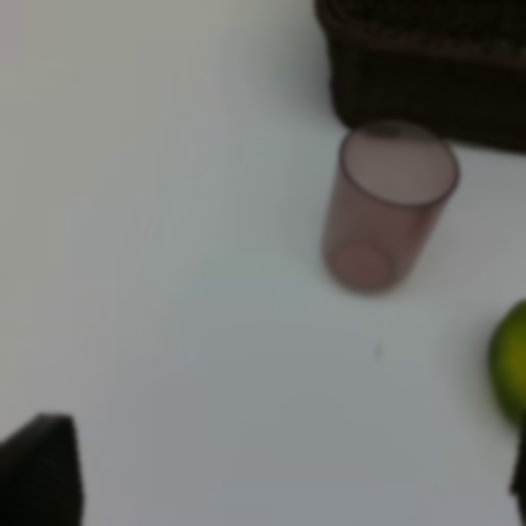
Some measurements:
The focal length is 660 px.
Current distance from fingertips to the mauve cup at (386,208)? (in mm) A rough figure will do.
245 millimeters
